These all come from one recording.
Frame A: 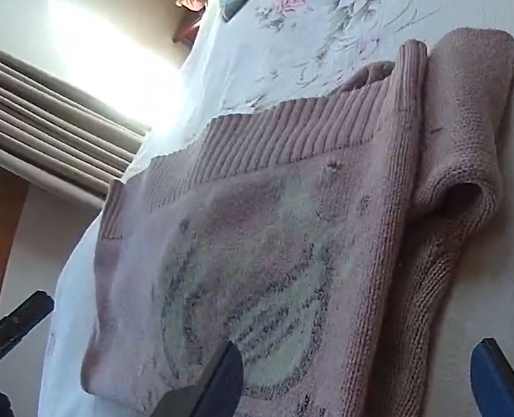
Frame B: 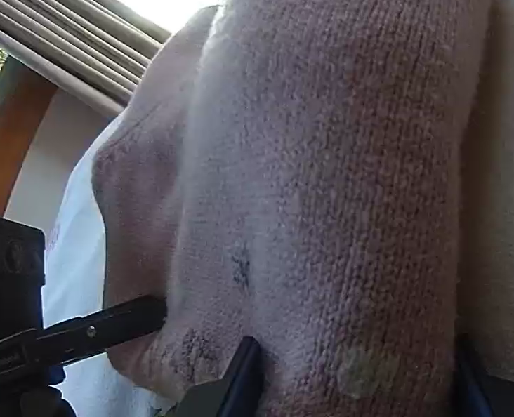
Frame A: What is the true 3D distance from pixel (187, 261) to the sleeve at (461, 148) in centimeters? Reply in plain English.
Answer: The distance separating pixel (187, 261) and the sleeve at (461, 148) is roughly 20.1 centimeters.
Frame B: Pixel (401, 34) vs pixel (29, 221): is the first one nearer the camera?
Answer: Yes
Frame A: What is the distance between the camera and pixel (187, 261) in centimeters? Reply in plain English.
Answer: By my estimate, pixel (187, 261) is 30.0 centimeters from the camera.
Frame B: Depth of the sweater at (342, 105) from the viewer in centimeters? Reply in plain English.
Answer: The sweater at (342, 105) is at a depth of 10.3 centimeters.
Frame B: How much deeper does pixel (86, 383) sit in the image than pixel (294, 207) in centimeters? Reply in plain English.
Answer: The range offset of pixel (86, 383) beyond pixel (294, 207) is 25.9 centimeters.
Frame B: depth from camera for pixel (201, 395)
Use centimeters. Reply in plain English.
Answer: The estimated depth of pixel (201, 395) from the camera is 9.2 centimeters.
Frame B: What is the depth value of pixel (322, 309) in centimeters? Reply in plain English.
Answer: Pixel (322, 309) sits 9.6 centimeters from the camera.
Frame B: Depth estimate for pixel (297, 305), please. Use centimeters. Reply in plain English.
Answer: Pixel (297, 305) sits 10.3 centimeters from the camera.
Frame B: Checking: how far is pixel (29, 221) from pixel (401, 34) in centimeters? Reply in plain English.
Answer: Going straight from pixel (29, 221) to pixel (401, 34) covers 138.0 centimeters.
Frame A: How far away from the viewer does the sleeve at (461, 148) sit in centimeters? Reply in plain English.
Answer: Along the camera's viewing axis, the sleeve at (461, 148) is 16.3 centimeters out.
